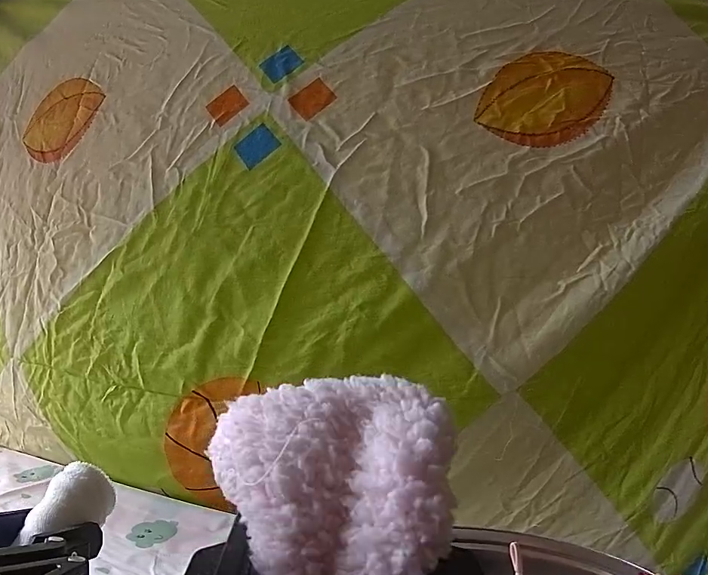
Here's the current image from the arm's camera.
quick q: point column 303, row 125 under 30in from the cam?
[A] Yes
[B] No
[A]
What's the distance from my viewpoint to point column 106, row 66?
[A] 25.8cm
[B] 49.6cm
[B]
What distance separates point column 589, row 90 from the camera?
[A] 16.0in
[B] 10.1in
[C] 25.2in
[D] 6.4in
[A]
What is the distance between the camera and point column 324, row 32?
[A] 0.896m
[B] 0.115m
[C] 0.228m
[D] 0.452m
[D]
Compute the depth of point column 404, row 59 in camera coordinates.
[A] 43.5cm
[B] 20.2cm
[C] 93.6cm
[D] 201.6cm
[A]
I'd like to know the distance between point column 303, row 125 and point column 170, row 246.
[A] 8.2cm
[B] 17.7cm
[B]
